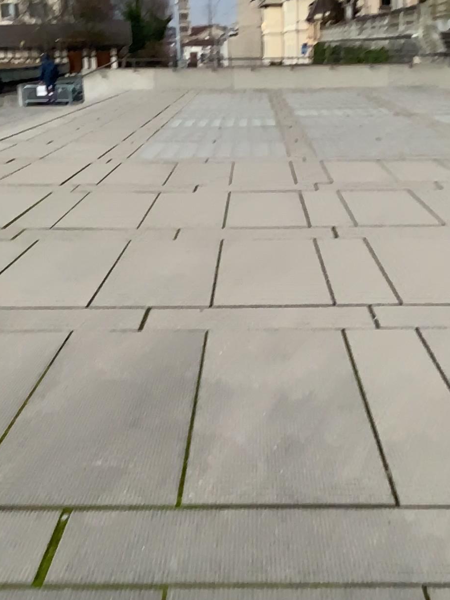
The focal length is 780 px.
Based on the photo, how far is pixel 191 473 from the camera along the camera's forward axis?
9.58 ft

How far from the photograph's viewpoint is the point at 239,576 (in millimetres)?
2357

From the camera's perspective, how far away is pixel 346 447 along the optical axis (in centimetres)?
306

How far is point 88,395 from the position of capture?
354 centimetres

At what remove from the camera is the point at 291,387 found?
11.8 feet

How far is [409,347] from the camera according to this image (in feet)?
13.3

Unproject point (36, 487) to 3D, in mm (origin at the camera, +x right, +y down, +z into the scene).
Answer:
(-663, 660, 2832)

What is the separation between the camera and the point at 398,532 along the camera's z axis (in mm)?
2540

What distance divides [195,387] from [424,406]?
1019 millimetres

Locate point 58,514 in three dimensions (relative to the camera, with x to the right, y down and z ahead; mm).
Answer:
(-554, 711, 2683)

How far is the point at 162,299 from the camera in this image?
477 cm

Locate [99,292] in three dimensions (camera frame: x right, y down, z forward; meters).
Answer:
(-0.78, -0.05, 4.90)

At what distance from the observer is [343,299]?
15.6ft
